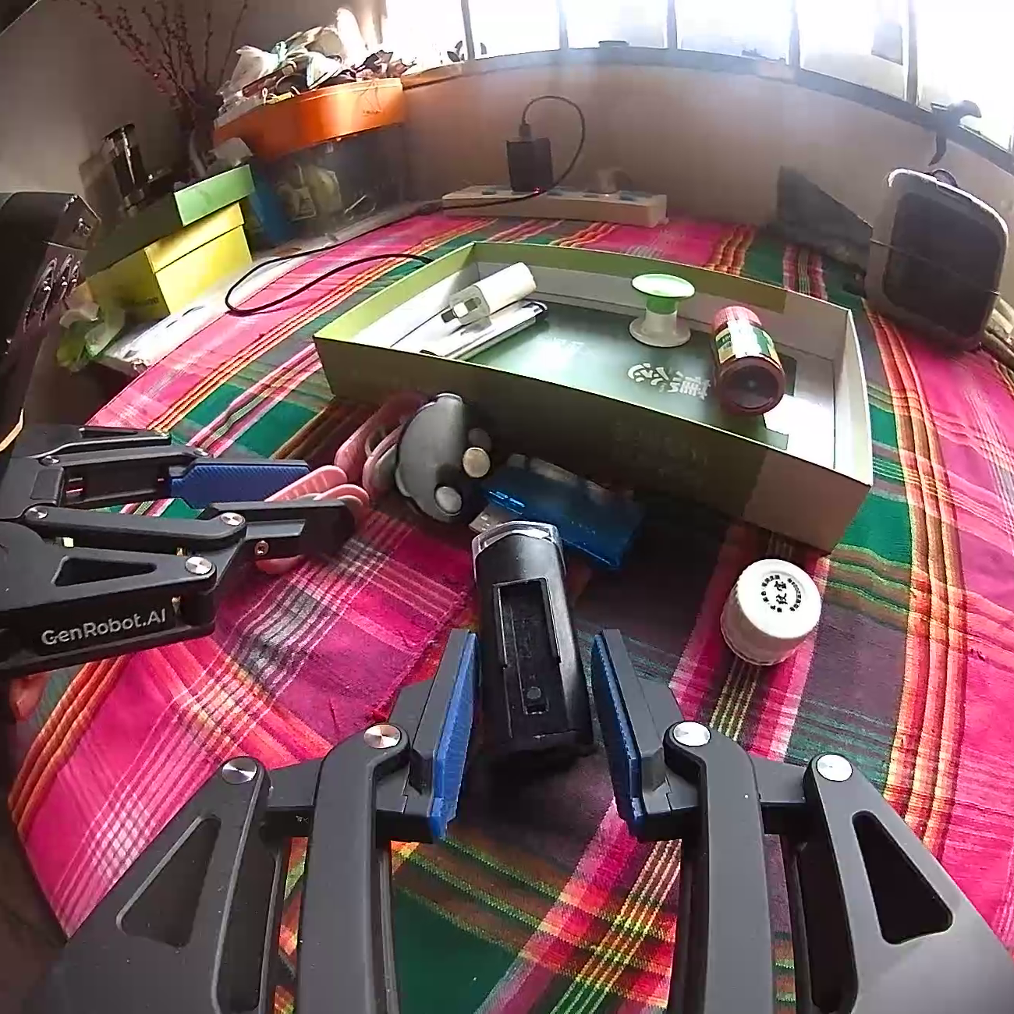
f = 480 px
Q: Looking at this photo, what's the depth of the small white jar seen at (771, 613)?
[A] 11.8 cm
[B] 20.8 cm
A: A
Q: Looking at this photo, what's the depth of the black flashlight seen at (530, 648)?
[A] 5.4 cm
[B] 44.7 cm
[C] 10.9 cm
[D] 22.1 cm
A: C
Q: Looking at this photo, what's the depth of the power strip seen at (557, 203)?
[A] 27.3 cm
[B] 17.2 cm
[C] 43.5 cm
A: C
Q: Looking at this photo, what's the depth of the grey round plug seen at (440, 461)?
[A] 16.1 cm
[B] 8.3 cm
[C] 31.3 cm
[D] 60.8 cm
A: A
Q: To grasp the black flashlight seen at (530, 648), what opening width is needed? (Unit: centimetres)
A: 2.3 cm
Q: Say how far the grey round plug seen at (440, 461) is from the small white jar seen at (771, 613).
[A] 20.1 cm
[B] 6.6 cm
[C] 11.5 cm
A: C
